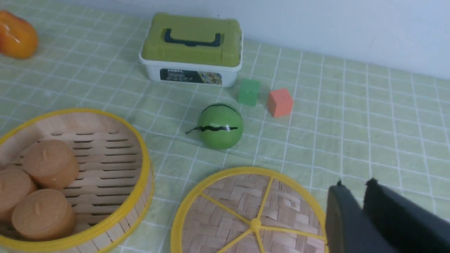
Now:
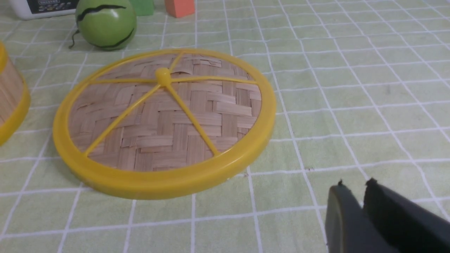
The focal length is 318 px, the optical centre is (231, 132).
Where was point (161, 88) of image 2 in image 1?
[251, 233]
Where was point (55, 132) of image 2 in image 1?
[172, 242]
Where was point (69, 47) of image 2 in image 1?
[186, 132]
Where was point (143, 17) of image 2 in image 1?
[247, 107]
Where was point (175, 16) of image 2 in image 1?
[273, 115]
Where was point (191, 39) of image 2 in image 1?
[281, 151]
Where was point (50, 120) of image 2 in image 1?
[167, 216]
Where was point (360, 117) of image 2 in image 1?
out of view
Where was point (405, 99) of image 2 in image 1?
out of view
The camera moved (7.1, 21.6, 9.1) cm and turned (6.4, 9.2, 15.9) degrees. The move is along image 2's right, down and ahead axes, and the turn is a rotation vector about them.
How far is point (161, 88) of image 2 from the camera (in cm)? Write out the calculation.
In image 1: (251, 233)
Lens distortion: small
Corrected for the turn = (251, 233) rotated by (-6.4, -9.2, -15.9) degrees = (233, 270)
Disparity in y = 270 - 88 = 182 px
Pixels from centre = 270 - 132 = 138 px
Depth = (focal length × move down - pixels from centre × move ahead) / disparity = (318 × 21.6 - 138 × 9.1) / 182 = (6868.8 - 1255.8) / 182 = 5613 / 182 = 30.8 cm
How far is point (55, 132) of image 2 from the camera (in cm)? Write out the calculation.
In image 1: (172, 242)
Lens distortion: small
Corrected for the turn = (172, 242) rotated by (-6.4, -9.2, -15.9) degrees = (155, 309)
Disparity in y = 309 - 132 = 177 px
Pixels from centre = 309 - 132 = 177 px
Depth = (focal length × move down - pixels from centre × move ahead) / disparity = (318 × 21.6 - 177 × 9.1) / 177 = (6868.8 - 1610.7) / 177 = 5258.1 / 177 = 29.7 cm
